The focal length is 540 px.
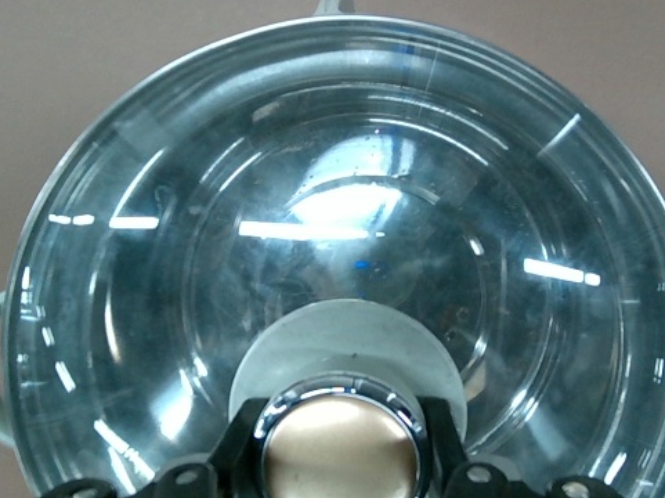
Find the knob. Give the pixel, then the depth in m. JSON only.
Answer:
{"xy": [343, 466], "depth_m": 0.133}

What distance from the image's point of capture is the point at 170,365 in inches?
7.83

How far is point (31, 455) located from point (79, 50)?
232 mm

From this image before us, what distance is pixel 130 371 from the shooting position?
0.649 feet

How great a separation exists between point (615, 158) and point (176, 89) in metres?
0.138

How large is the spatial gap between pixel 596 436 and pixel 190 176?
0.541ft

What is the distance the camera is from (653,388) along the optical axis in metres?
0.171

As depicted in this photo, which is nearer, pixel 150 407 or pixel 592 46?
pixel 150 407

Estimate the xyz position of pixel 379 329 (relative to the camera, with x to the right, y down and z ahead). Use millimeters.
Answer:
(14, 23, 156)

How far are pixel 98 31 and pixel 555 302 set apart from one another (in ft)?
0.961

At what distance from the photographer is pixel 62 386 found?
0.630ft

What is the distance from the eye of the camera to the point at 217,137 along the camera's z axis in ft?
0.592

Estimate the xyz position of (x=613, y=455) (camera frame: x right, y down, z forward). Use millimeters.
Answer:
(95, 70, 176)

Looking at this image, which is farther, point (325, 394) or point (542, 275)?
point (542, 275)

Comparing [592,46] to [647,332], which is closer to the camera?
[647,332]

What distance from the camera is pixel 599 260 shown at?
0.566ft

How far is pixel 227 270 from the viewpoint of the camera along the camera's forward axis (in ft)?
0.633

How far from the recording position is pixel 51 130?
1.079 feet
